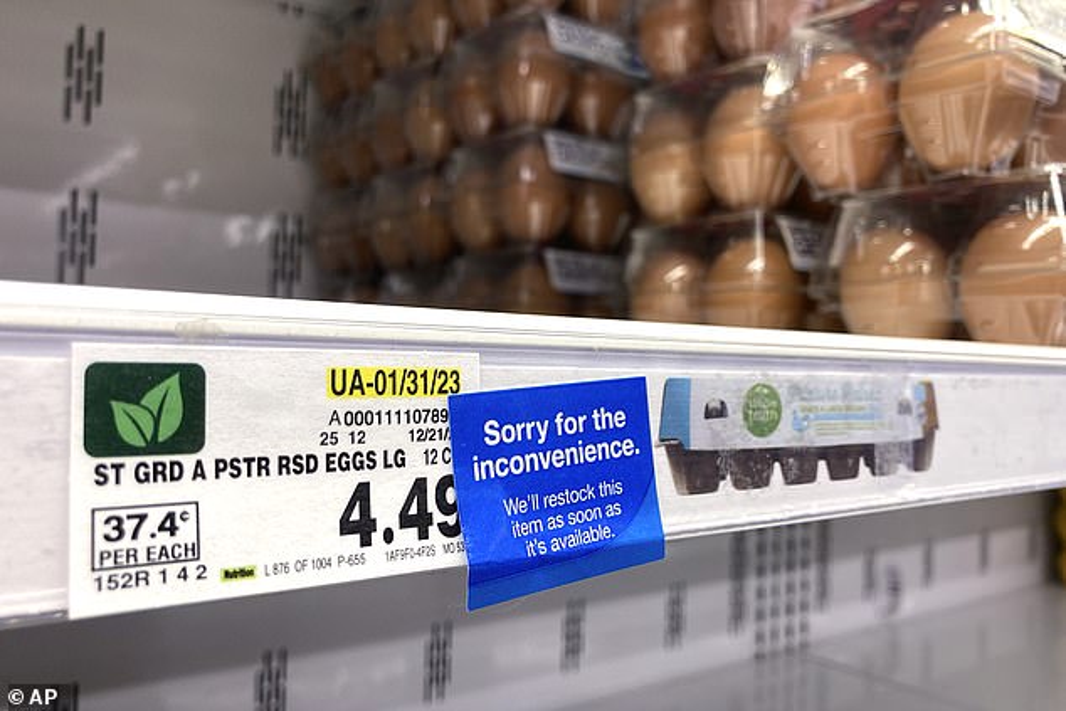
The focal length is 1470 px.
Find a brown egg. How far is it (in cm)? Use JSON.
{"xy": [965, 96], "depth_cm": 45.1}
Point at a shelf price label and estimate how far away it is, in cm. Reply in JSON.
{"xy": [258, 469], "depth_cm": 27.4}
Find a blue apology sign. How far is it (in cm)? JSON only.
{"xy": [554, 484], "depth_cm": 30.2}
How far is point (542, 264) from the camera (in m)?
0.611
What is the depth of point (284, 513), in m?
0.277
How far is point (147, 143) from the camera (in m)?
0.624
